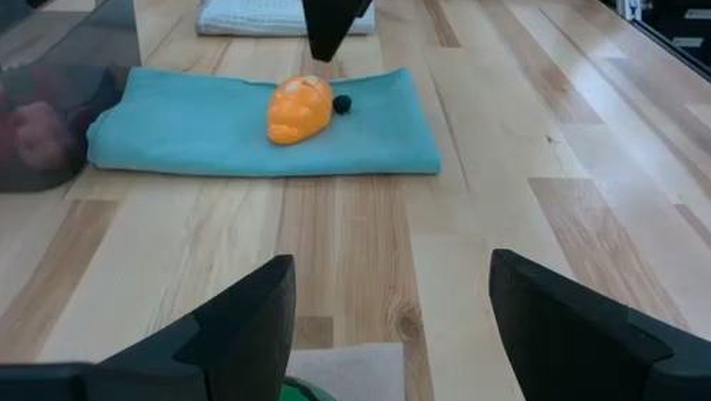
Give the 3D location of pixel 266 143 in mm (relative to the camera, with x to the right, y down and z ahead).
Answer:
(-63, -41, 327)

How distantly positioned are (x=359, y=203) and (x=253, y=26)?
0.962 feet

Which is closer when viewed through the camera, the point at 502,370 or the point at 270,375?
the point at 270,375

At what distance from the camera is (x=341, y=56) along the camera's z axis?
1.533 ft

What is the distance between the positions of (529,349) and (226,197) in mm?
239

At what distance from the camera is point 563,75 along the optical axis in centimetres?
45.8

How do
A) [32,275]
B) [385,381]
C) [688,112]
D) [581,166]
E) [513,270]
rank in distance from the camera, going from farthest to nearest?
[688,112], [581,166], [32,275], [385,381], [513,270]

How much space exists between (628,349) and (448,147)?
29.7cm

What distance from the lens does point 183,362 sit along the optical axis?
58 millimetres

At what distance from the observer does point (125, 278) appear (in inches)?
9.54

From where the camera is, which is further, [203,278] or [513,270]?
[203,278]

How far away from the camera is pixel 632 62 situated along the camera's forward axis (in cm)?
49.2

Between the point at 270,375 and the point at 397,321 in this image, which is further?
the point at 397,321

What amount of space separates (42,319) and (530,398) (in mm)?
228

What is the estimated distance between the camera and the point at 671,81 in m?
0.461

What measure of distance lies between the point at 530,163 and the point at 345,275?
173mm

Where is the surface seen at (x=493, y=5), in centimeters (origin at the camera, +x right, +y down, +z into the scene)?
(18.5, -26.3, 62.0)

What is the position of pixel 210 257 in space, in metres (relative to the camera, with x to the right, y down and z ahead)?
(-0.080, 0.032, 0.257)

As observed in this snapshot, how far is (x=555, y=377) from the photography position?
80 millimetres

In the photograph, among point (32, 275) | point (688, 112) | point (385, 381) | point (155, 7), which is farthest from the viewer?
point (155, 7)

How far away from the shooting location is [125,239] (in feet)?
0.866

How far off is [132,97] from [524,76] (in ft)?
1.150

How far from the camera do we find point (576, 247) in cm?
27.5
